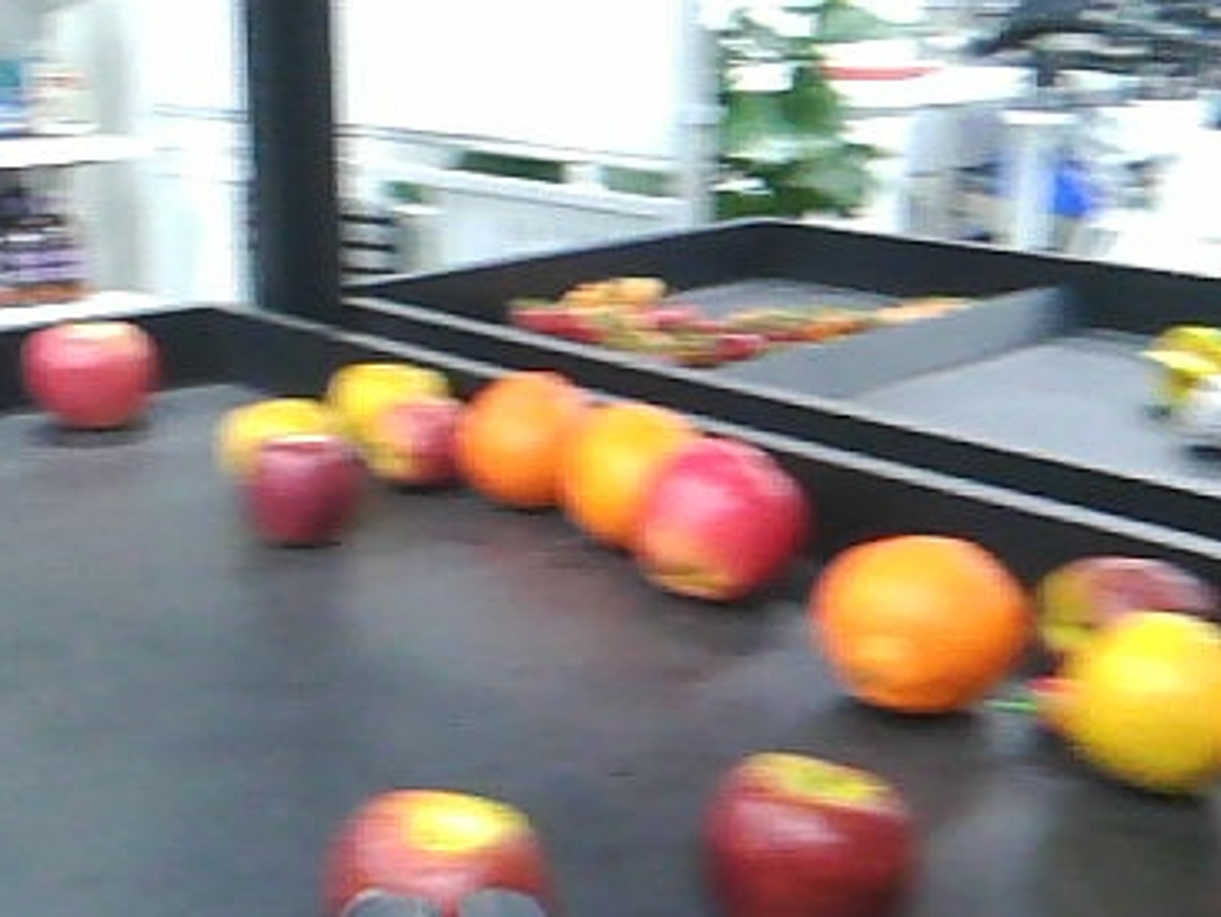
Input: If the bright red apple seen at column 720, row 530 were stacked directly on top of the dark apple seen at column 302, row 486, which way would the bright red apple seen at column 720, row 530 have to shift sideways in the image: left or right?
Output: Left
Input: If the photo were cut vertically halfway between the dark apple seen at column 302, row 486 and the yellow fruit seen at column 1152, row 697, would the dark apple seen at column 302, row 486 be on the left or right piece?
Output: Left
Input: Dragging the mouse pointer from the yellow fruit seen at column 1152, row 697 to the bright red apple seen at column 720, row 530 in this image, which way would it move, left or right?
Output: Left
